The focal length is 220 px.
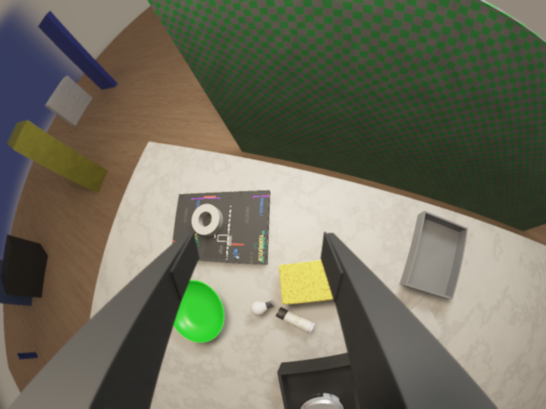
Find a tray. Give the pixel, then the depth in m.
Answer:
[434, 256], 0.347 m

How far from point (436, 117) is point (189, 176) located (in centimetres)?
69.8

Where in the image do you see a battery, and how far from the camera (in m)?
[295, 320], 0.353 m

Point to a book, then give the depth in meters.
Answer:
(236, 229), 0.431 meters

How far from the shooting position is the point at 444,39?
0.274 meters

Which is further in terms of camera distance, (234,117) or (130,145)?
(130,145)

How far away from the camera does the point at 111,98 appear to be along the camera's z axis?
1.809m

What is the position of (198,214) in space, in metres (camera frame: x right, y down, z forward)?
(-0.151, 0.021, 0.435)

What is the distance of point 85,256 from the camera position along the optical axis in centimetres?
125.9

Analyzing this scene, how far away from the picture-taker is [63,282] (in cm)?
125.0

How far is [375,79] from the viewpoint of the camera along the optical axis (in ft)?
1.563

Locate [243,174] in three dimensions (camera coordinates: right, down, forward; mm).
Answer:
(-65, -65, 478)

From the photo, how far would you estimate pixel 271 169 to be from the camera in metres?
0.469

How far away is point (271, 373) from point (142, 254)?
0.398 m

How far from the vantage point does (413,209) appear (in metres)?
0.386

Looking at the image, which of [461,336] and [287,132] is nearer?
[461,336]

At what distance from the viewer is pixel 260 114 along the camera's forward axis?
2.687ft

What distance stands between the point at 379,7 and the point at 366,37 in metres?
0.088

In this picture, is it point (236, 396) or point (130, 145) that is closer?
point (236, 396)

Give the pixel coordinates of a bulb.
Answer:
(261, 307)

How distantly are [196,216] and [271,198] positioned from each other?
0.516 ft

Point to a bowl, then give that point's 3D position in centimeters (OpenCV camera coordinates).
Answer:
(199, 313), at (-14.9, 22.2, 40.2)

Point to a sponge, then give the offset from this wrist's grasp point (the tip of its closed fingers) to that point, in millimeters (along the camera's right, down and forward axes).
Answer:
(303,282), offset (59, 108, 235)
